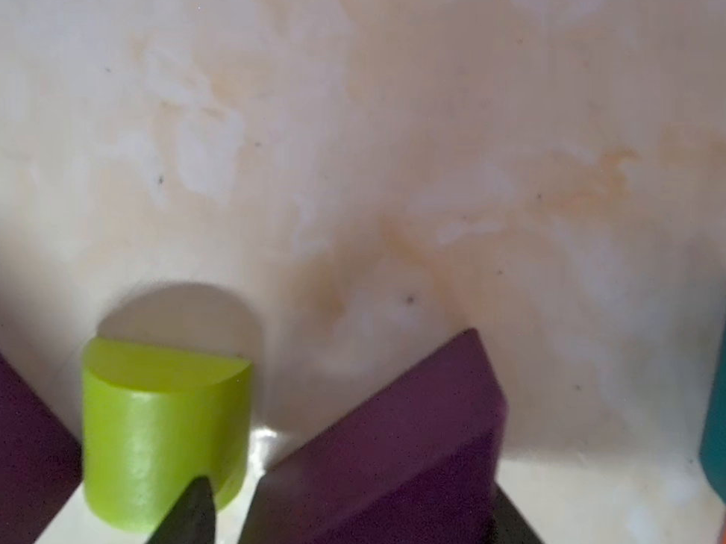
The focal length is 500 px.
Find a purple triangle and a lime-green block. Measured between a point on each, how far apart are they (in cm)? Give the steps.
Purple triangle: at (368, 519), depth ≈ 7.9 cm
Lime-green block: at (164, 401), depth ≈ 9.2 cm
Offset in the image plane ≈ 3.9 cm
Depth offset = 9.2 - 7.9 = 1.3 cm
Total distance = √(offset in the image plane² + depth offset²) = √(3.9² + 1.3²) = 4.1 cm
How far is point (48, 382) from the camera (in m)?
0.111
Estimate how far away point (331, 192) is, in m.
0.099
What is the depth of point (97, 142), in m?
0.101
